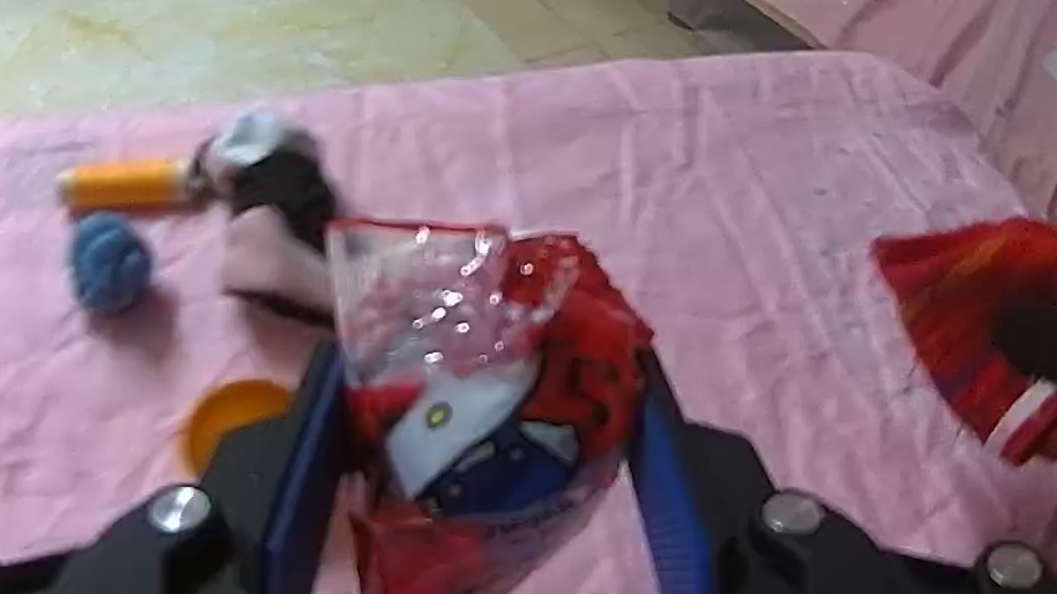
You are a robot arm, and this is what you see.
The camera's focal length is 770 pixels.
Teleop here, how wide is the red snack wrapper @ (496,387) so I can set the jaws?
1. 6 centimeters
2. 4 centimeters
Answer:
2
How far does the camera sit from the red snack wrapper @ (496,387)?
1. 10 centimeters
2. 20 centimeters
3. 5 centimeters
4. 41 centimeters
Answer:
1
